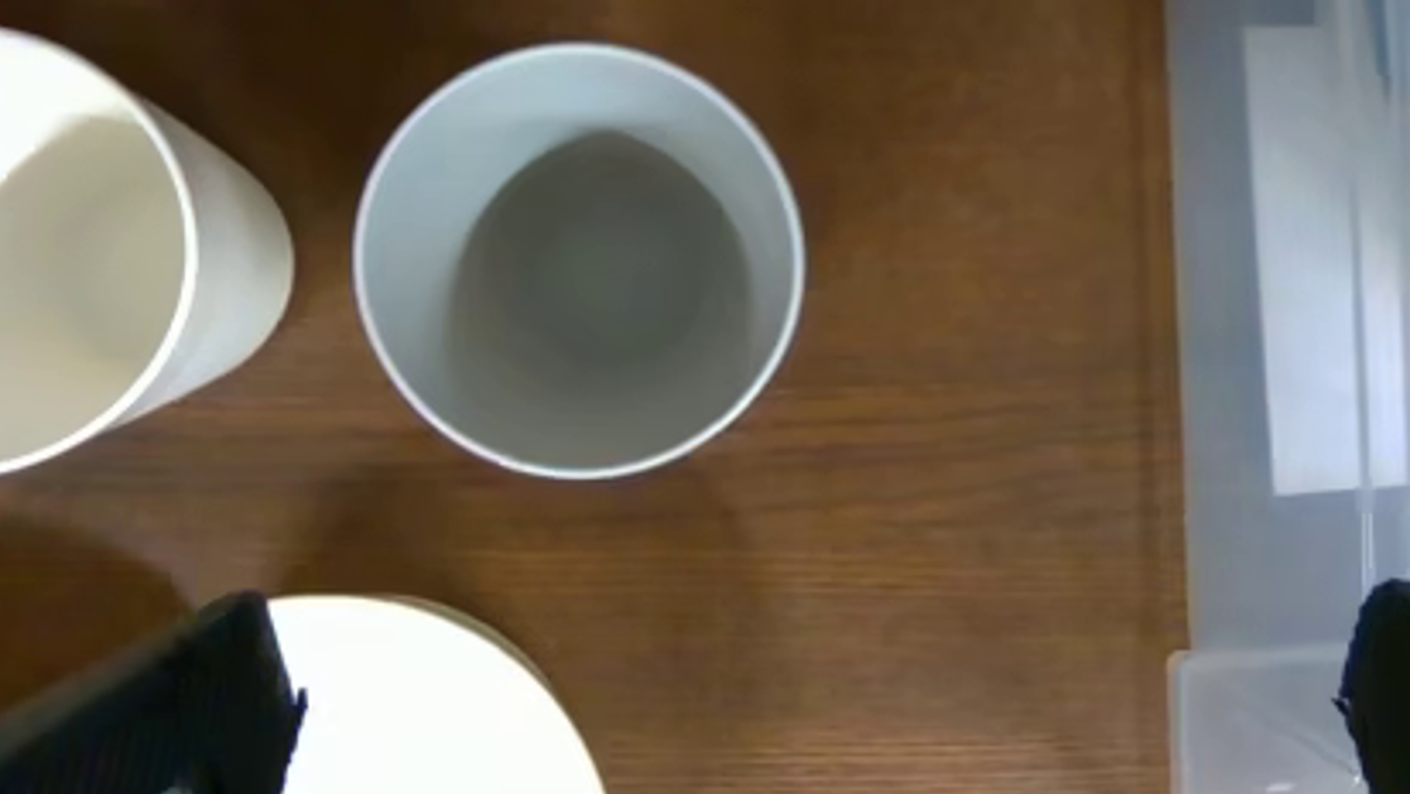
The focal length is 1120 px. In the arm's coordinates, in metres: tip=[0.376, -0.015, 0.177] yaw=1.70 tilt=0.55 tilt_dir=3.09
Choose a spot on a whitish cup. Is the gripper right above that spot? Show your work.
Whitish cup: pixel (18, 258)
Where the gripper would land: (744, 450)
Error right in the picture ≈ -0.163 m
Error up in the picture ≈ 0.043 m
Picture right, in the arm's axes = (cos(yaw), sin(yaw)) = (cos(1.70), sin(1.70)) = (-0.129, 0.992)
Picture up, in the arm's axes = (-sin(yaw), cos(yaw)) = (-0.992, -0.129)
Move = error right * picture right + error up * picture up = -0.163 * (-0.129, 0.992) + 0.043 * (-0.992, -0.129) = (-0.022, -0.167) m
Goal = tip + move = (0.376, -0.015) + (-0.022, -0.167) = (0.354, -0.182) m
Distance to move = sqrt((-0.022)^2 + (-0.167)^2) = 0.168 m
Lined up (within 0.02 m)? 0.168 >= 0.02, so no
